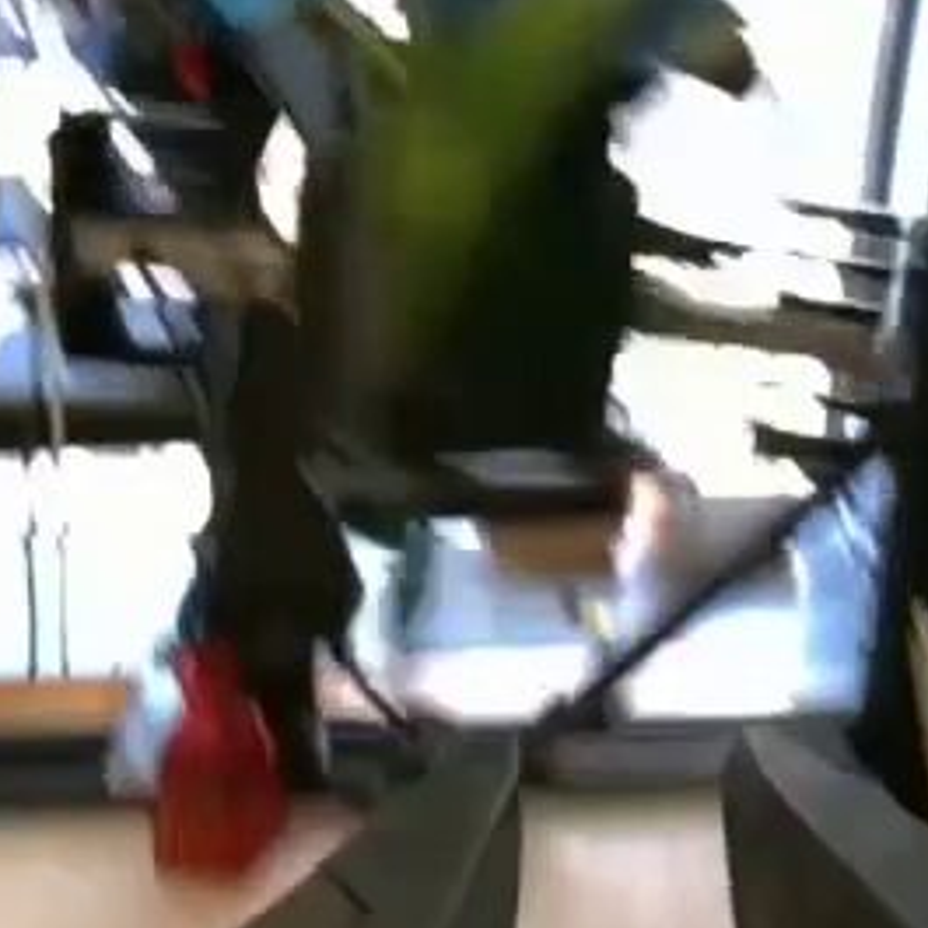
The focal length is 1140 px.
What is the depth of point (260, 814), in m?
0.57
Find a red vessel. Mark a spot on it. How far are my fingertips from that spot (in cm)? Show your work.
Where the fingertips would meet: at (633, 773), depth ~ 11.0 cm
Red vessel: at (211, 768), depth ~ 54.8 cm
Forward = object depth - fingertip depth = 54.8 - 11.0 = 43.8 cm
Right of the fingertips ~ -16.3 cm
Down from the fingertips ~ 7.4 cm
Total distance = sqrt(forward**2 + right**2 + down**2) = sqrt(43.8**2 + (-16.3)**2 + 7.4**2) = 47.3 cm
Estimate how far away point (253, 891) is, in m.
0.55
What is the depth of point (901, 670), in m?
0.64
